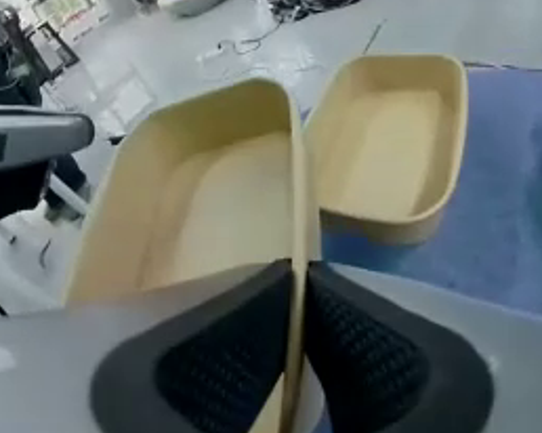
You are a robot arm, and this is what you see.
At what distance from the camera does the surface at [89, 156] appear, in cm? About 194.3 centimeters from the camera.
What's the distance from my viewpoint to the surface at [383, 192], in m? 0.231 meters from the camera.
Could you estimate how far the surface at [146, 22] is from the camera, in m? I'd say 3.469 meters.
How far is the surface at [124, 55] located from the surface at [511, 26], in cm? About 340.8 centimeters.
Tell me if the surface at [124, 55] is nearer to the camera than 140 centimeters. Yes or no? No.
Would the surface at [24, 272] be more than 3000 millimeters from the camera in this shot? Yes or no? No.
